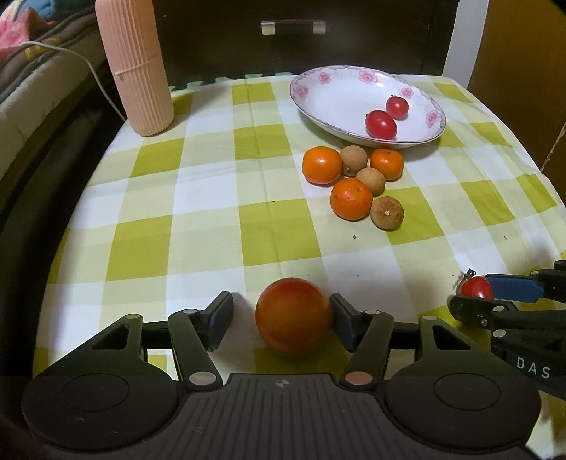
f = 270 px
Given the location of the tall ribbed pink cup at column 136, row 67, the move that brings the large orange-red tomato at column 293, row 320 there in camera terms is 0.15 metres to the left, 0.20 metres up and 0.07 metres forward.
toward the white flowered plate at column 332, row 95, the camera-relative depth direction for the large orange-red tomato at column 293, row 320: farther
The vertical direction in the picture that takes the white flowered plate at column 332, row 95 to the large orange-red tomato at column 293, row 320 is down.
To reach the tall ribbed pink cup at column 136, row 67, the white flowered plate at column 332, row 95 would have to move horizontally in the image, toward the left.
